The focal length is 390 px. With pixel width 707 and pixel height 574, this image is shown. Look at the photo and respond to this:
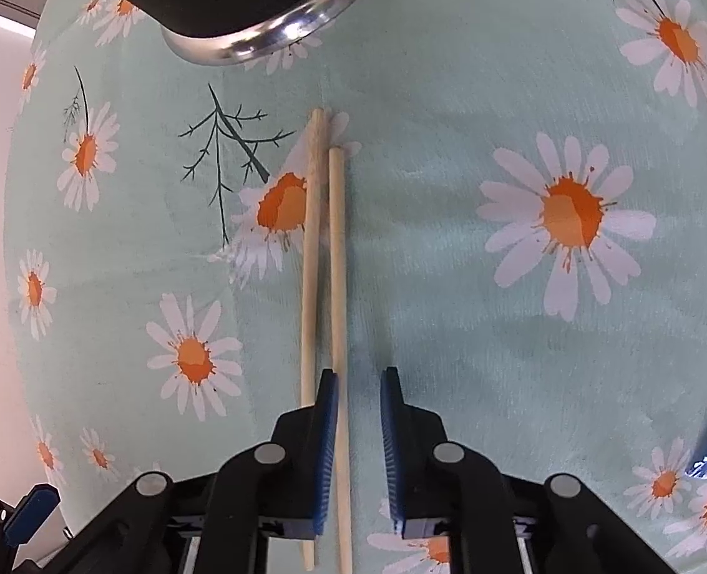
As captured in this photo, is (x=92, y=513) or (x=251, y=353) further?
(x=92, y=513)

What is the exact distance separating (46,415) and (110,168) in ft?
0.597

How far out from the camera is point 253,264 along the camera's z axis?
138 millimetres

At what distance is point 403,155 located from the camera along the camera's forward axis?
0.399ft

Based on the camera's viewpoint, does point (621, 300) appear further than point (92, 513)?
No

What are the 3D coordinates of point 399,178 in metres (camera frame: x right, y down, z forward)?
(0.015, -0.036, 0.123)

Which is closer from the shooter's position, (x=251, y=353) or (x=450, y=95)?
(x=450, y=95)

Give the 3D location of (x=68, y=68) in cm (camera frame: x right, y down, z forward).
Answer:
(-19.3, -14.8, 17.2)

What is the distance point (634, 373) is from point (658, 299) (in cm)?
2.7

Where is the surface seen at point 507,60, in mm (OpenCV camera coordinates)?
(53, -79, 109)

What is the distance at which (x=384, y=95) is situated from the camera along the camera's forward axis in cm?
12.2

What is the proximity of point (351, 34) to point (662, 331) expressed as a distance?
157 millimetres

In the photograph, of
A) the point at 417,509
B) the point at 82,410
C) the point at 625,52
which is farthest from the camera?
the point at 82,410

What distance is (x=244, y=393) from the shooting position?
0.144 m

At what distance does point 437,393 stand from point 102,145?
19.9 cm

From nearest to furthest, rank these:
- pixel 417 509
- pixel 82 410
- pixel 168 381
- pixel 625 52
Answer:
pixel 417 509 < pixel 625 52 < pixel 168 381 < pixel 82 410

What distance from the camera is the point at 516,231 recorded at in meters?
0.113

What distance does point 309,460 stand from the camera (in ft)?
0.261

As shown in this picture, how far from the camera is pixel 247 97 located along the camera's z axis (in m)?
0.136

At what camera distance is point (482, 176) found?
0.378ft

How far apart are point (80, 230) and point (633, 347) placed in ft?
0.843

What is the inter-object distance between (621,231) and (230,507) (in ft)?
0.439

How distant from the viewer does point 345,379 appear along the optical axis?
0.132 m
